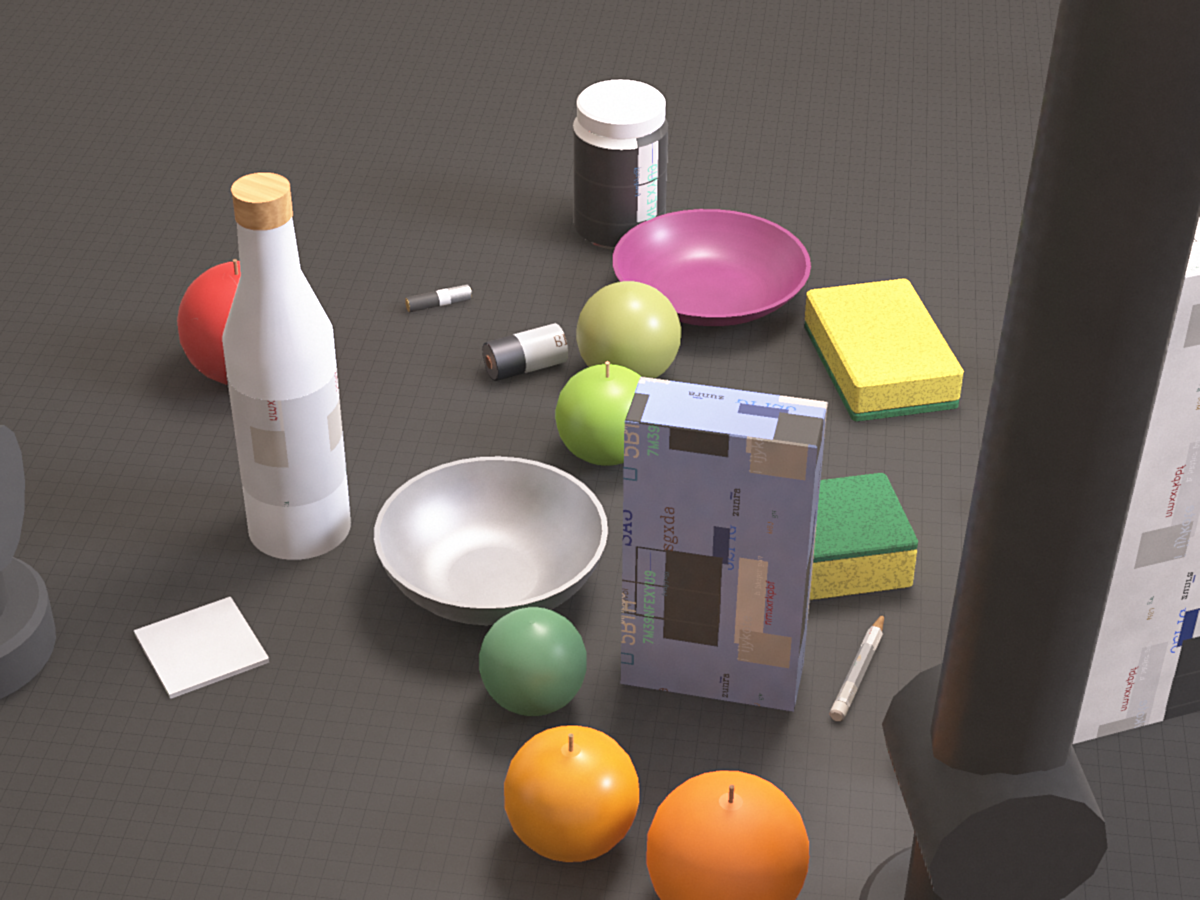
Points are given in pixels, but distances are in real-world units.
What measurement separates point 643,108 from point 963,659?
0.67 m

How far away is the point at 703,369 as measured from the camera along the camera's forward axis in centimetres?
131.9

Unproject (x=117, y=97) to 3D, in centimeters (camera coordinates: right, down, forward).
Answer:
(-38.4, -28.0, 160.6)

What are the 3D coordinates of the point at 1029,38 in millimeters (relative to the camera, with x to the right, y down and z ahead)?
(360, -345, 1692)

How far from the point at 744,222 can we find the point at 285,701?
0.52 metres

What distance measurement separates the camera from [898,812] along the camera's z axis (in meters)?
1.02

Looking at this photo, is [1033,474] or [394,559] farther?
[394,559]

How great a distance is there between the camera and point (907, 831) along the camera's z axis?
3.312 ft

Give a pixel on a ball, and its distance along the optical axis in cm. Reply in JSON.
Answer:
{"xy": [533, 661], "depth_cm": 103.5}

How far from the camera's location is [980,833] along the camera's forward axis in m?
0.82

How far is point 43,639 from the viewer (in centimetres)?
108.8

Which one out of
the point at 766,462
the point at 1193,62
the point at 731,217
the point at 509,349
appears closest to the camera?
the point at 1193,62

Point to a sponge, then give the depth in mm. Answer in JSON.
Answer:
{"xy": [882, 350], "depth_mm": 1284}

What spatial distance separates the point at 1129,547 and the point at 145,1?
1.09 meters

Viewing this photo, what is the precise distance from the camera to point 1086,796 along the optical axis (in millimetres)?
829

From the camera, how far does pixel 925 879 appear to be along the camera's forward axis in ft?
2.91

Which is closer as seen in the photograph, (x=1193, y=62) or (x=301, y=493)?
(x=1193, y=62)

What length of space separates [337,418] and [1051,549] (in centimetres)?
50.2

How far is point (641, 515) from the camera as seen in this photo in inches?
39.91
